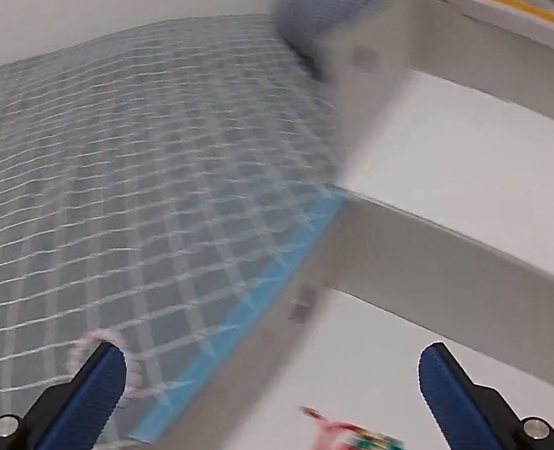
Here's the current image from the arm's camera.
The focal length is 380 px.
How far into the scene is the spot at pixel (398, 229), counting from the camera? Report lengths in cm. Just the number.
27.7

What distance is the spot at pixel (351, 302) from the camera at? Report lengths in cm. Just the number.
35.0

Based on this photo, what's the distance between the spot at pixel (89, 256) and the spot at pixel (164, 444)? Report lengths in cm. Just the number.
28.0

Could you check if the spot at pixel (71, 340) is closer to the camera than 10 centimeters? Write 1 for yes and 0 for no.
0

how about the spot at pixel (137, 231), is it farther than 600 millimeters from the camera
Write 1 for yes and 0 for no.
0

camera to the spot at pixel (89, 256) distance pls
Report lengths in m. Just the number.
0.389

